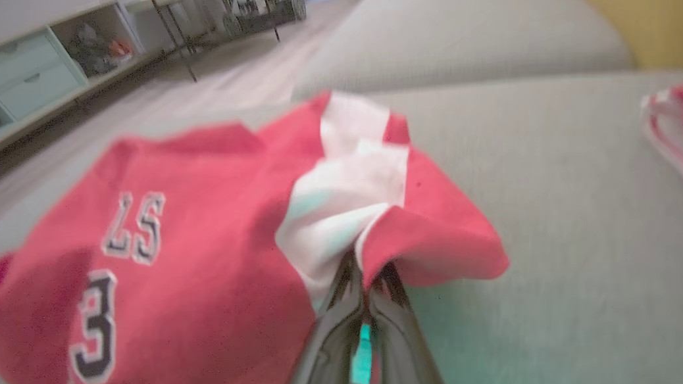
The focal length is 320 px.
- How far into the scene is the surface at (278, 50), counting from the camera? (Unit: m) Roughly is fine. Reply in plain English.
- It's 2.24 meters away.
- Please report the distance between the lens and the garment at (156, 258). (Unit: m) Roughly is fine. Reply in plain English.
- Close to 0.11 meters.
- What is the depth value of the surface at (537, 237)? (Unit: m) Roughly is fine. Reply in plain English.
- Depth: 0.16 meters.
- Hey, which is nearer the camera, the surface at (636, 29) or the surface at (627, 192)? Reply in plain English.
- The surface at (627, 192) is in front.
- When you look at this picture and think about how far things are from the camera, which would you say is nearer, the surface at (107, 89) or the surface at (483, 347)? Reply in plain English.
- The surface at (483, 347).
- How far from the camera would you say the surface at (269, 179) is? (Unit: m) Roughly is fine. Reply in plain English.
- Estimated at 0.13 meters.
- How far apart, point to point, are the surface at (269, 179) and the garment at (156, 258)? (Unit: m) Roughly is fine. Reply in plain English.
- About 0.05 meters, straight-line.
